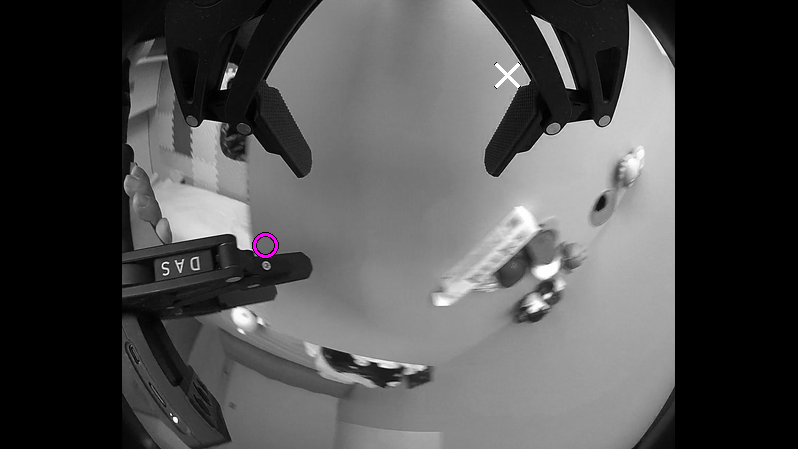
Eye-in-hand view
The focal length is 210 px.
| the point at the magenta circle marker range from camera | 268 millimeters |
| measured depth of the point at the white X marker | 136 millimeters |
